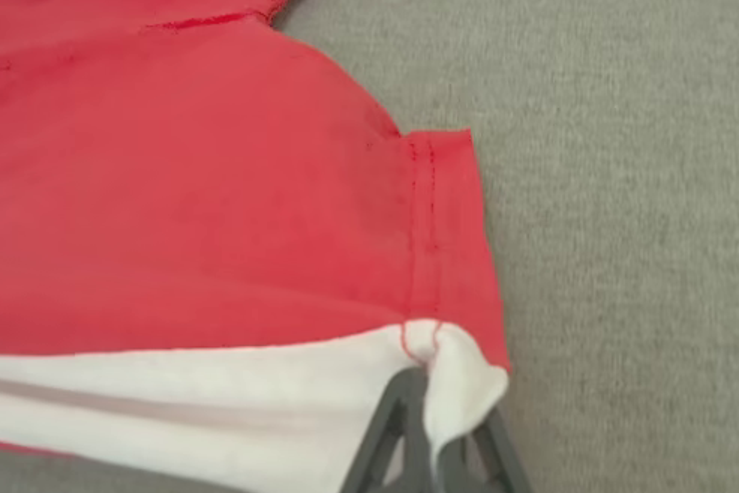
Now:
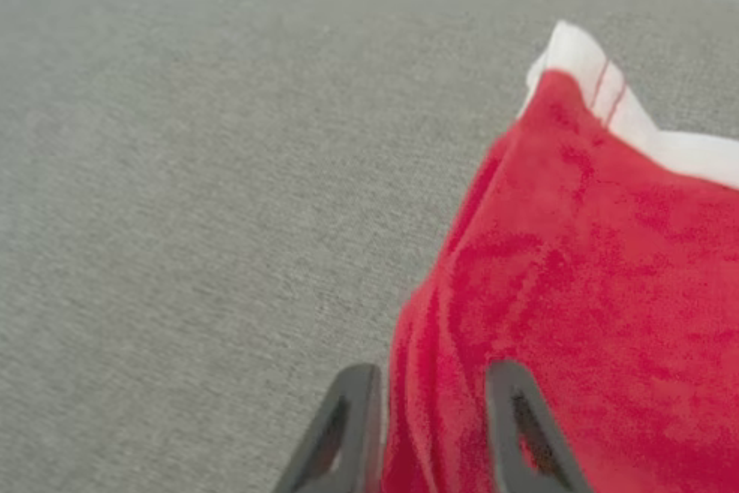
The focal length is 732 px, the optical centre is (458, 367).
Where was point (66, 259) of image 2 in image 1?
out of view
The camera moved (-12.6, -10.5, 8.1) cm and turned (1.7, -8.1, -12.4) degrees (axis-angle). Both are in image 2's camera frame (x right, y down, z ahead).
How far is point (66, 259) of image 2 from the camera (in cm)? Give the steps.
In image 1: out of view, so can't triangulate
Depth ~ 22.5 cm
